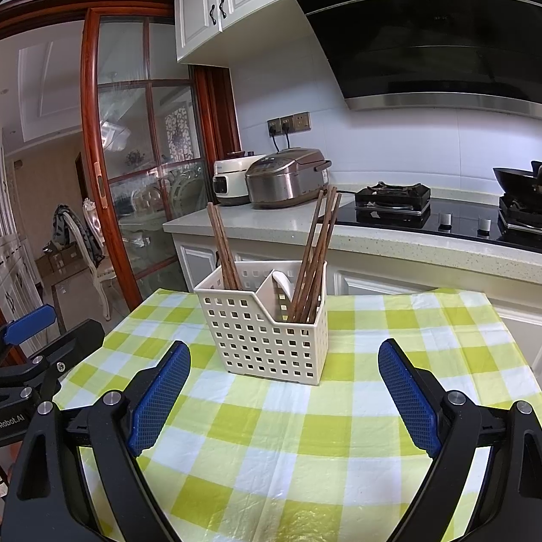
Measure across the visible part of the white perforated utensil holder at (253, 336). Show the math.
Actual size ≈ 16.0 cm
Opposite edges: (260, 261), (260, 376)
Size in pixels = 376 - 261 = 115 px
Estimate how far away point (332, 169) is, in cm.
114.6
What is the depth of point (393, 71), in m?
0.65
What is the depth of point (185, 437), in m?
0.27
